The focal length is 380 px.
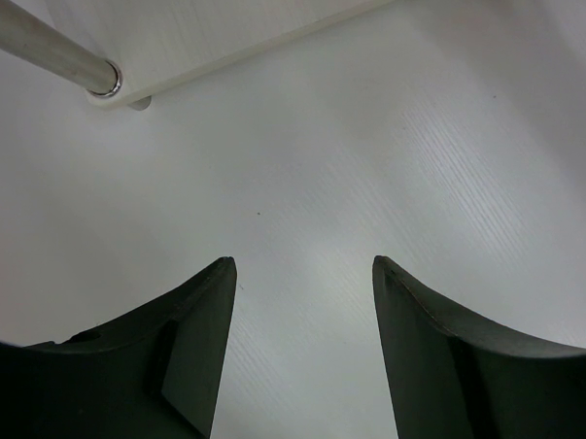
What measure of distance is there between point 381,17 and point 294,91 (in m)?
0.10

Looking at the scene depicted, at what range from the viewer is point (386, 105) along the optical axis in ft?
1.17

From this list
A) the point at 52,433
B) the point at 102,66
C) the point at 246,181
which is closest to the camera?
the point at 52,433

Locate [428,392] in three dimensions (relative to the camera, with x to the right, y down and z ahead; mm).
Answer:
(29, 37, 80)

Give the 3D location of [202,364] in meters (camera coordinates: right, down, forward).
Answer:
(-0.025, 0.040, 0.104)

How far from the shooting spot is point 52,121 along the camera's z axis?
36.3cm

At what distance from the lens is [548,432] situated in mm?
45

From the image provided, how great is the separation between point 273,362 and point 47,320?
0.23 m

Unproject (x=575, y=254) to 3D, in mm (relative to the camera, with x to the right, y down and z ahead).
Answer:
(278, 35, 364)

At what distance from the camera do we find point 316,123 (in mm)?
358

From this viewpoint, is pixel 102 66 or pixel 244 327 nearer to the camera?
pixel 102 66

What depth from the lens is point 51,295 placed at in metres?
0.38

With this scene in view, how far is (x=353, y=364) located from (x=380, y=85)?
27.3 centimetres

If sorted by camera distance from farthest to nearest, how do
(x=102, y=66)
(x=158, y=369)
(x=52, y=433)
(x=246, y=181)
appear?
(x=246, y=181) → (x=102, y=66) → (x=158, y=369) → (x=52, y=433)

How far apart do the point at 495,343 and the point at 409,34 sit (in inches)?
13.85

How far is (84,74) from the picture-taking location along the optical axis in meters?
0.26

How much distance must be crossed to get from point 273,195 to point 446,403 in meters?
0.30

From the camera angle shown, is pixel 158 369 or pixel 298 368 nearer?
pixel 158 369

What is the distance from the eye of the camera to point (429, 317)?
0.277ft

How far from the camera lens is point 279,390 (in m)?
0.38

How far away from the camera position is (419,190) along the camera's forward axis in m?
0.36

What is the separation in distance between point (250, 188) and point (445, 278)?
8.25 inches

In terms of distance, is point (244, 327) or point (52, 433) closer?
point (52, 433)
